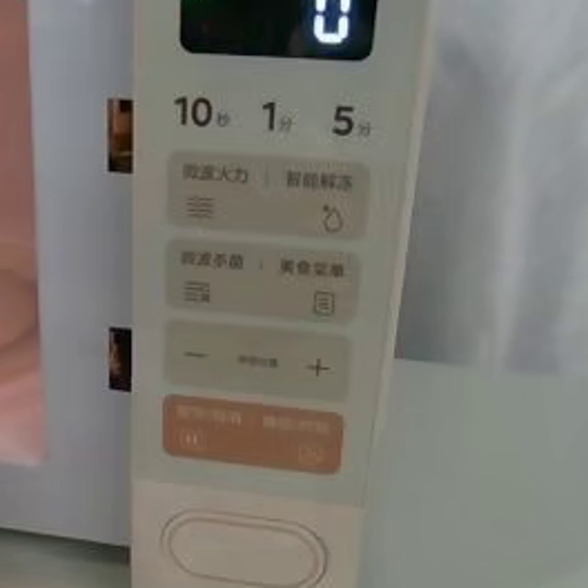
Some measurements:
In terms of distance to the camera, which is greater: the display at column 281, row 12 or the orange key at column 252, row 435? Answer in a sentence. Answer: Comparing the display at column 281, row 12 with the orange key at column 252, row 435, the object at greater depth is the orange key.
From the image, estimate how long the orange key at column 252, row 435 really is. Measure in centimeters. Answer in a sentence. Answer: The real-world length of the orange key at column 252, row 435 comes to approximately 5.9 centimeters.
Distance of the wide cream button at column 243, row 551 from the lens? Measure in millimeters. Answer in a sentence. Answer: The camera sees the wide cream button at column 243, row 551 at a depth of 304 millimeters.
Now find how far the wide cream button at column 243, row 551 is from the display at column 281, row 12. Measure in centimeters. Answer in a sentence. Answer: The vector from the display at column 281, row 12 to the wide cream button at column 243, row 551 has a length of 17.5 centimeters.
